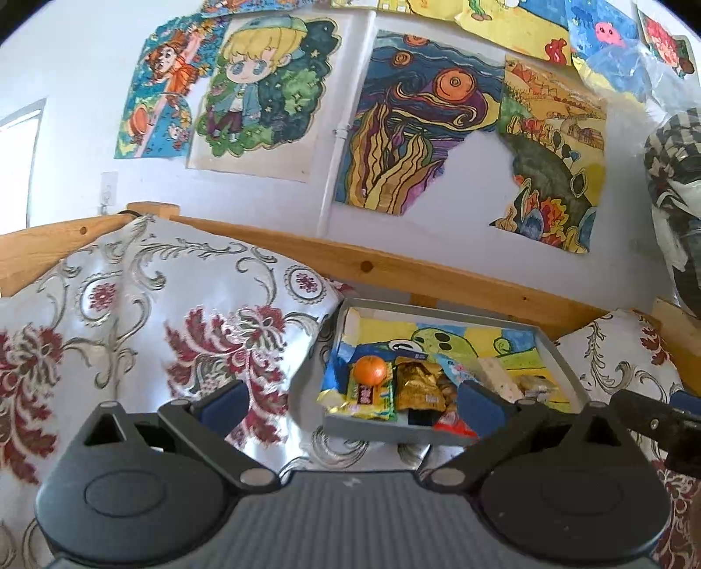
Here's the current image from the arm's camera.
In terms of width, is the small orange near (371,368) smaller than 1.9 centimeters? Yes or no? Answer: No
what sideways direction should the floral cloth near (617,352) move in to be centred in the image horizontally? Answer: left
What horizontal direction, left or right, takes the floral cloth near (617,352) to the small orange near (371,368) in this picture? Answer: left
